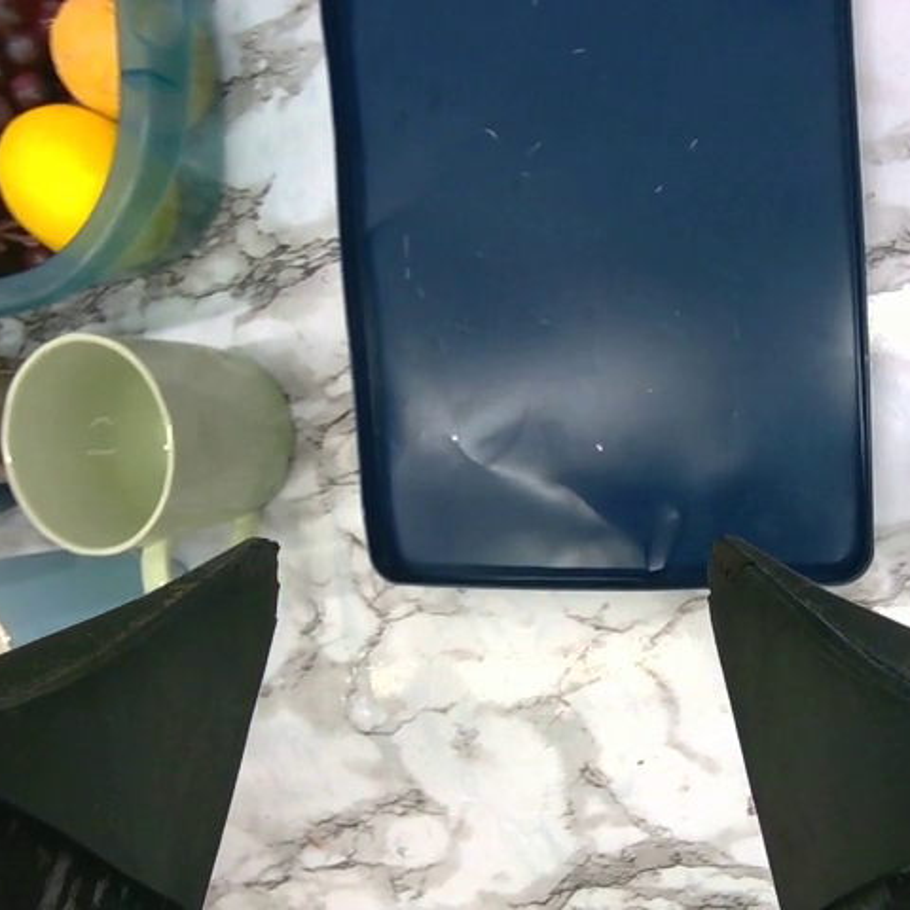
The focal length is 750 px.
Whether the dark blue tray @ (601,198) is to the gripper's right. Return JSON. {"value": true}
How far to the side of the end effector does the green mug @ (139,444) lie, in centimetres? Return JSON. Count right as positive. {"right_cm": -17.2}
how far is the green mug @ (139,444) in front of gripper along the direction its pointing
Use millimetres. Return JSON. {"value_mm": 150}
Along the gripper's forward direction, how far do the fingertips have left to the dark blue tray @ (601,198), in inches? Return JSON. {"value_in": 7.9}
